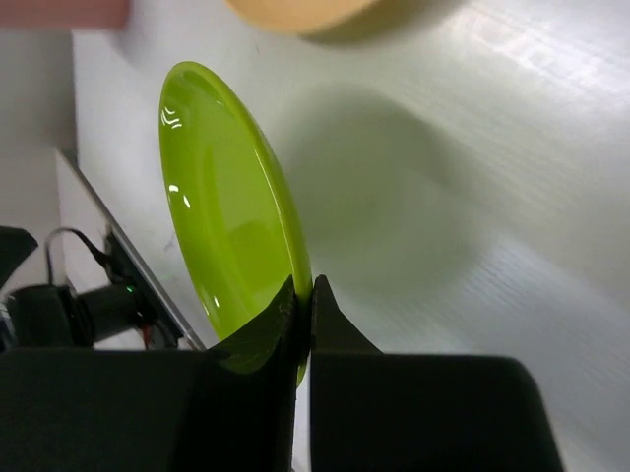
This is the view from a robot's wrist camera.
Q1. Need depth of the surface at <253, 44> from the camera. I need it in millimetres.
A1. 236mm

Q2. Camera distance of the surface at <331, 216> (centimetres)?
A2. 22.5cm

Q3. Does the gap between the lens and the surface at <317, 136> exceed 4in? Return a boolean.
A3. true

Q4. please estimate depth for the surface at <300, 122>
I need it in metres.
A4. 0.224m

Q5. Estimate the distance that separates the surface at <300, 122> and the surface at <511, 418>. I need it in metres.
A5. 0.211m

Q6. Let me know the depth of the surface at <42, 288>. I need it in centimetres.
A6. 39.0cm

